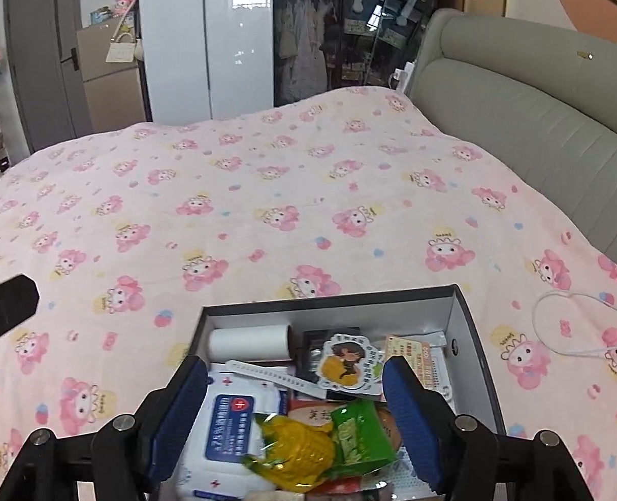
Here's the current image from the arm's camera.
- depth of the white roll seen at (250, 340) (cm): 33.9
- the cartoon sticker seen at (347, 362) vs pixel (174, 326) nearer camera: cartoon sticker seen at (347, 362)
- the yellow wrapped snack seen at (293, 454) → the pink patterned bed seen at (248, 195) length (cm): 58.6
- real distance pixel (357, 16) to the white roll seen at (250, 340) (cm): 189.0
